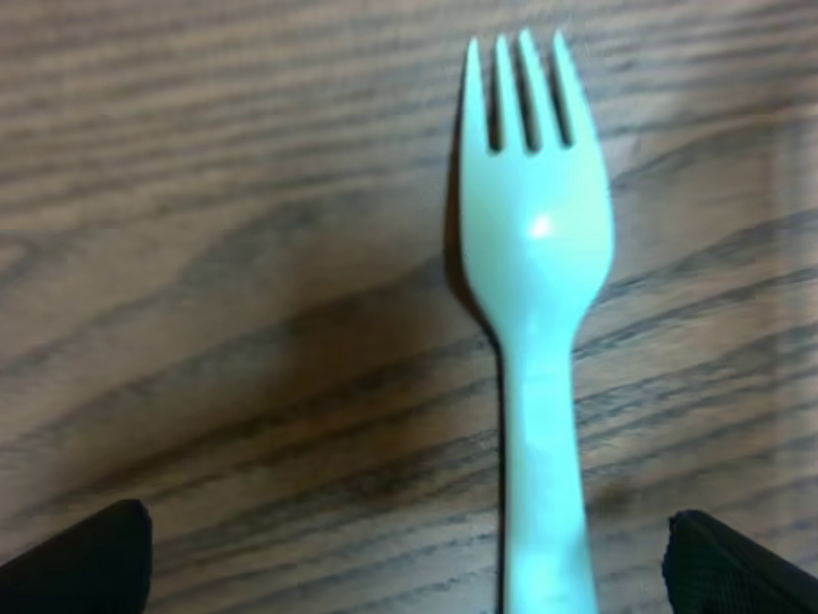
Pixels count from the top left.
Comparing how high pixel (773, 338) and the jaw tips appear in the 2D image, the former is higher.
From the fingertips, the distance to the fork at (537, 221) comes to 2.3 in.
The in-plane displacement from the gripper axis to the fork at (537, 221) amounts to 0.9 in to the right and 1.7 in up.
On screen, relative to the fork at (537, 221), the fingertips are lower.
